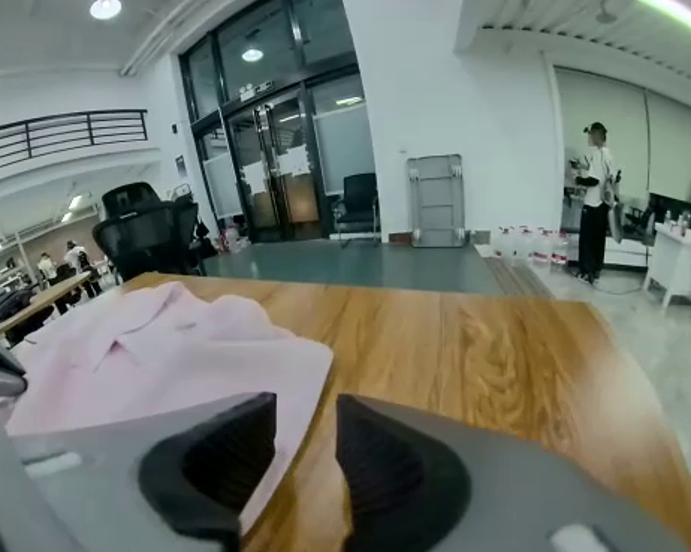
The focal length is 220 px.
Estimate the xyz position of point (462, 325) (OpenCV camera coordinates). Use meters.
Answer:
(0.118, 0.048, 0.217)

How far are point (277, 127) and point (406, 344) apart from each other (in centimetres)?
409.1

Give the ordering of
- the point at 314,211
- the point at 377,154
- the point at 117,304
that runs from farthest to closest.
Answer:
the point at 314,211, the point at 377,154, the point at 117,304

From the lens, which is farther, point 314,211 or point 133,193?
point 314,211

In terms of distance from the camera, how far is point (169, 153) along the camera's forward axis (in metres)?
3.553

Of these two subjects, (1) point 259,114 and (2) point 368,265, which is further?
(1) point 259,114

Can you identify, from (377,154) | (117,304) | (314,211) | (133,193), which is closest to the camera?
(117,304)

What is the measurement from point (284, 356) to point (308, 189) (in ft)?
12.264

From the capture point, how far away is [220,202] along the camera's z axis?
13.529 ft

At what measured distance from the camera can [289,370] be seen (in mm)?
151

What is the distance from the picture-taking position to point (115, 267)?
0.928 m

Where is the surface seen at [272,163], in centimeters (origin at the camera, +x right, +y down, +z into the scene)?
(-118.4, -194.2, 350.8)

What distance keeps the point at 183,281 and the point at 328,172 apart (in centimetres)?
339.3

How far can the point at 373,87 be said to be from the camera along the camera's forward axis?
2.423 meters

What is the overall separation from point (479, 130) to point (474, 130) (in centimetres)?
5.4

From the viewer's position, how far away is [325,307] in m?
0.275

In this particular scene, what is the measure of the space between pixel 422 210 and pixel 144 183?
2822mm

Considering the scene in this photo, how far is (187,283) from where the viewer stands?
1.348 feet

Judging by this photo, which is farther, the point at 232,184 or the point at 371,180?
the point at 232,184

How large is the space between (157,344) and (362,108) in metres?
3.646

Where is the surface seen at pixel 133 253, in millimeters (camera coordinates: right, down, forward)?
(-1168, -140, 925)

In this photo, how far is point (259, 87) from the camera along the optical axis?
288.5 centimetres

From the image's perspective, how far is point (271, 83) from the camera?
9.295ft
